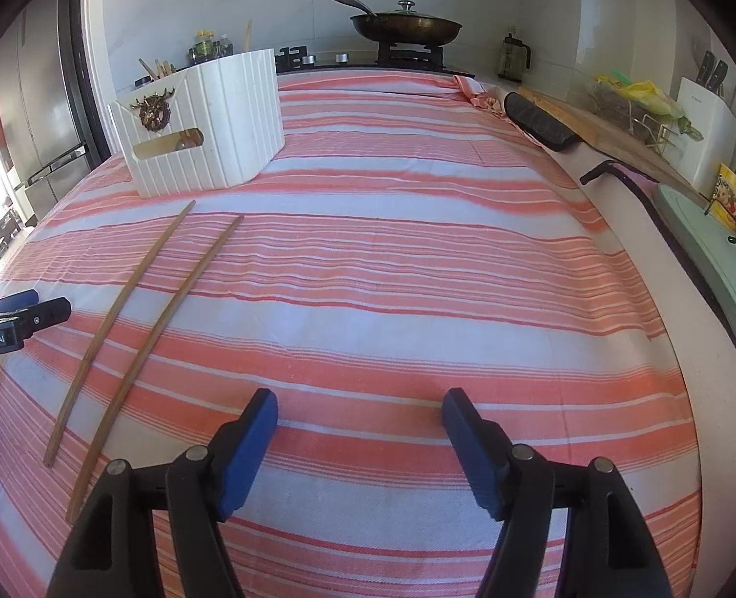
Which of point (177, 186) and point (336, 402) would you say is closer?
point (336, 402)

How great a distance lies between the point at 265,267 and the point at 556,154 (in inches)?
13.70

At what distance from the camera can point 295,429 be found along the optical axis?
0.359ft

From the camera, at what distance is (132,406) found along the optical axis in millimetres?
107

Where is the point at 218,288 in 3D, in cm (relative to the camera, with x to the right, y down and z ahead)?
(-8.7, -0.7, 16.0)

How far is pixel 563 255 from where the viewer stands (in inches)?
7.01

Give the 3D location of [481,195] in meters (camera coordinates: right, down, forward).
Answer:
(0.093, -0.086, 0.224)

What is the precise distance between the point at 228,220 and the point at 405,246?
0.134 metres

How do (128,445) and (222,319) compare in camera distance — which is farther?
(222,319)

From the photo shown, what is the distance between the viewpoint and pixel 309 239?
7.36 inches

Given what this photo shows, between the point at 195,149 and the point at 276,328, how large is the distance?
0.194 meters

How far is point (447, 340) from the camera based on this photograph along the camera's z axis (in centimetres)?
13.8

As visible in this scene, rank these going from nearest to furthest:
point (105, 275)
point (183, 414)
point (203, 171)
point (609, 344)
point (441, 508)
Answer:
point (441, 508) → point (183, 414) → point (609, 344) → point (105, 275) → point (203, 171)

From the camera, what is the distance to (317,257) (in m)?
0.176

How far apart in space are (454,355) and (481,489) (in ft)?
0.231

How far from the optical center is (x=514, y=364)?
12.7 cm

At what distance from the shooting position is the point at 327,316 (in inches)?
5.80

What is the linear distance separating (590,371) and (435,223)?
13.6 cm

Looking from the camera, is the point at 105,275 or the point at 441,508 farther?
the point at 105,275

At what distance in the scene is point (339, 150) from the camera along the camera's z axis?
0.284 meters

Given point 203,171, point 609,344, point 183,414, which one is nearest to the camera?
point 183,414

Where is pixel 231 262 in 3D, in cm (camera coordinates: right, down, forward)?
(-8.6, -2.4, 17.5)

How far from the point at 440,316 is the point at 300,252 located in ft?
0.302
